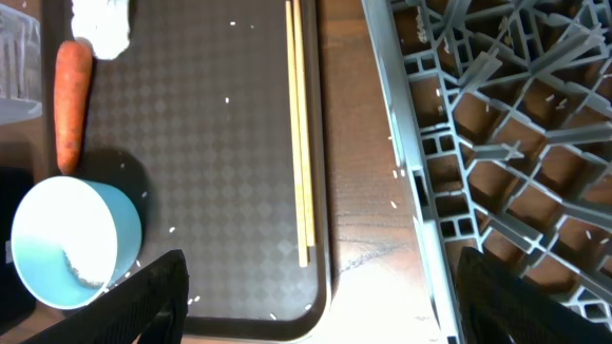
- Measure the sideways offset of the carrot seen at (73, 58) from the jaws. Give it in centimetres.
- 25.2 cm to the left
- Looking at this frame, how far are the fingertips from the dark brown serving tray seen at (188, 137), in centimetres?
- Approx. 27.8 cm
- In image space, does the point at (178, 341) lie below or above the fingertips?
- Below
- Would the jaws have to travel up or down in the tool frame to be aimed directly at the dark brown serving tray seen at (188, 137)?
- Down
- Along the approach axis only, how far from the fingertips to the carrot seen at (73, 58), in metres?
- Approx. 0.272 m
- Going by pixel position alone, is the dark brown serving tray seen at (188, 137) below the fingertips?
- No
